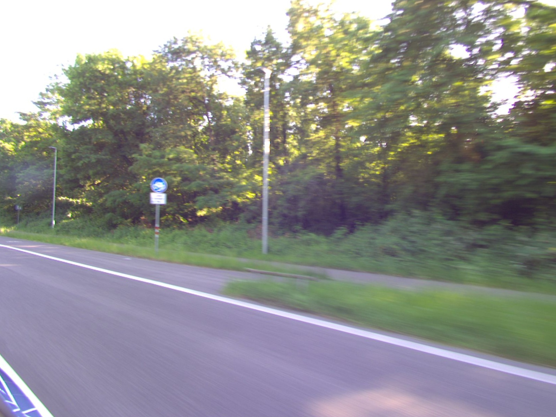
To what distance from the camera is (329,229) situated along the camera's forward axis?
18.7 metres

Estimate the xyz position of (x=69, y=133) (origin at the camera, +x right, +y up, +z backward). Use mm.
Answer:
(-16917, 5960, -28205)

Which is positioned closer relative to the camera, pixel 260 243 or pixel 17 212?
pixel 260 243

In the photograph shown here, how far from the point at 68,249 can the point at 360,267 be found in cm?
1532

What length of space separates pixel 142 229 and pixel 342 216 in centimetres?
1493

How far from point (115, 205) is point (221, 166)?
934 centimetres

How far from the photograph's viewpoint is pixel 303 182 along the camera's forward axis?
1663 centimetres

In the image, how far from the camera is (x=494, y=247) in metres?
11.2

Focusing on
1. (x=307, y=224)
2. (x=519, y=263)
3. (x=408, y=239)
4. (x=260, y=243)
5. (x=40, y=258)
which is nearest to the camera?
(x=519, y=263)

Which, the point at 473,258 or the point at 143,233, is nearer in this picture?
the point at 473,258

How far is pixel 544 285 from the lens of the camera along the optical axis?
8905 mm

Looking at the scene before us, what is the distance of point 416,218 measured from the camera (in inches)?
569

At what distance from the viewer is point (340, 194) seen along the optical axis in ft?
68.2

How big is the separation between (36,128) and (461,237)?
44.6 metres

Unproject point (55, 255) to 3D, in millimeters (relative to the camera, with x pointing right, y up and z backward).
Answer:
(-9449, -1956, -14771)

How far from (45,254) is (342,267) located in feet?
41.7

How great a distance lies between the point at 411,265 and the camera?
37.0 ft

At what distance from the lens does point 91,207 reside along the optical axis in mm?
36326

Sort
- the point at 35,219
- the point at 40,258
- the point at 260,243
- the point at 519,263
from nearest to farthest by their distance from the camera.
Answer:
the point at 519,263 → the point at 40,258 → the point at 260,243 → the point at 35,219

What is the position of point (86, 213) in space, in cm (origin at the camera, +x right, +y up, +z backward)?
(-2006, -47, -3636)

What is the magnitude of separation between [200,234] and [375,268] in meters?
12.6

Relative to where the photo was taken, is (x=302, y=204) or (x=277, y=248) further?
(x=302, y=204)

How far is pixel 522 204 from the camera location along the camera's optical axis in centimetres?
1356
